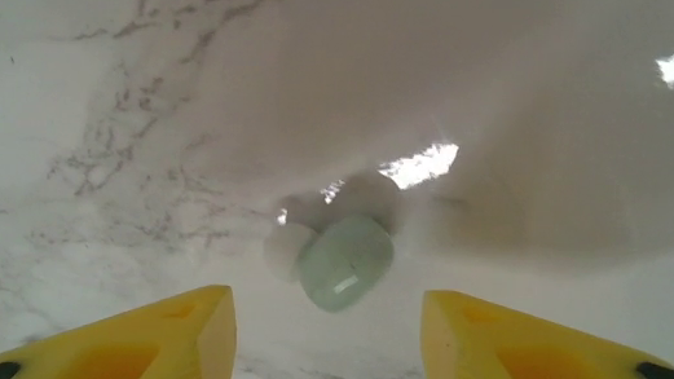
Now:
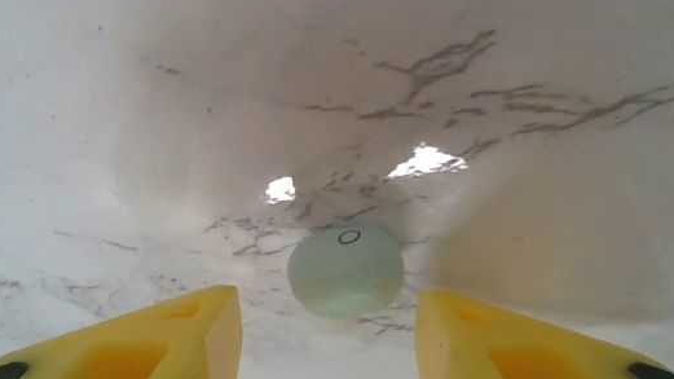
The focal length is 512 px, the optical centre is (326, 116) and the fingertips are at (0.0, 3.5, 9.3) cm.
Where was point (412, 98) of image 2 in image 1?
[142, 10]
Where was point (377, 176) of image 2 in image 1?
[146, 89]
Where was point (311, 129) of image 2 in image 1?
[87, 58]
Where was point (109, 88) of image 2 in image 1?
out of view
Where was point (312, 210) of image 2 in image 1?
[114, 134]
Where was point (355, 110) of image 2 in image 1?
[109, 31]
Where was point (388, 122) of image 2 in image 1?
[134, 35]
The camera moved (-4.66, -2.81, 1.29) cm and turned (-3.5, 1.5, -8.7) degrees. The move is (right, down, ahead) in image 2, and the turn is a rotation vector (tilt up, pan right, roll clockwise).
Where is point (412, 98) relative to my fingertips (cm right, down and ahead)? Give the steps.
In image 1: (142, 10)
Lens distortion: small
Corrected for the turn = (142, 10) rotated by (3.5, -1.5, 8.7) degrees = (145, -53)
Shift in x = 145 - 412 = -267 px
Pixels from centre = 145 - 326 = -181 px
Depth = (focal length · move right - pixels from centre · move ahead) / shift = (512 · (-4.66) - (-181) · 1.29) / (-267) = (-2385.92 - (-233.49)) / (-267) = -2152.43 / (-267) = 8.1 cm
Right of the camera = (x - centre x) · depth / focal length = (412 - 326) · 8.1 / 512 = 1.4 cm
Down from the camera = (y - centre y) · depth / focal length = (98 - 116) · 8.1 / 512 = -0.3 cm
From the fingertips = (right, down, depth) - fingertips = (1.4, -0.3, 8.1) - (0.0, 3.5, 9.3) = (1.4, -3.8, -1.2) cm
Between the fingers? no
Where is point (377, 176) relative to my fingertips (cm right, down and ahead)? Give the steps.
In image 1: (146, 89)
Lens distortion: small
Corrected for the turn = (146, 89) rotated by (3.5, -1.5, 8.7) degrees = (138, 29)
Shift in x = 138 - 377 = -239 px
Pixels from centre = 138 - 326 = -188 px
Depth = (focal length · move right - pixels from centre · move ahead) / shift = (512 · (-4.66) - (-188) · 1.29) / (-239) = (-2385.92 - (-242.52)) / (-239) = -2143.4 / (-239) = 9.0 cm
Right of the camera = (x - centre x) · depth / focal length = (377 - 326) · 9.0 / 512 = 0.9 cm
Down from the camera = (y - centre y) · depth / focal length = (176 - 116) · 9.0 / 512 = 1.1 cm
From the fingertips = (right, down, depth) - fingertips = (0.9, 1.1, 9.0) - (0.0, 3.5, 9.3) = (0.9, -2.4, -0.3) cm
Between the fingers? no
